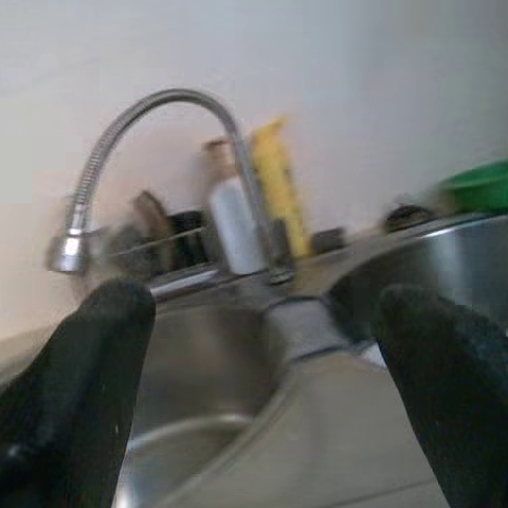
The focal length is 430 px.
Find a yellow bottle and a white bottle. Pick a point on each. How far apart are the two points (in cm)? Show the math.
Yellow bottle: at (269, 150), depth ~ 57.4 cm
White bottle: at (229, 205), depth ~ 55.9 cm
Offset across the image ~ 9.2 cm
Depth offset = 57.4 - 55.9 = 1.5 cm
Straight-line distance = sqrt(offset across the image**2 + depth offset**2) = sqrt(9.2**2 + 1.5**2) = 9.3 cm
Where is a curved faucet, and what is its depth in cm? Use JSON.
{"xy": [69, 251], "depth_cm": 38.3}
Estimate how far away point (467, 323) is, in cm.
7.4
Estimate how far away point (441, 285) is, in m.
0.54
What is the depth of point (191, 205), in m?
0.62
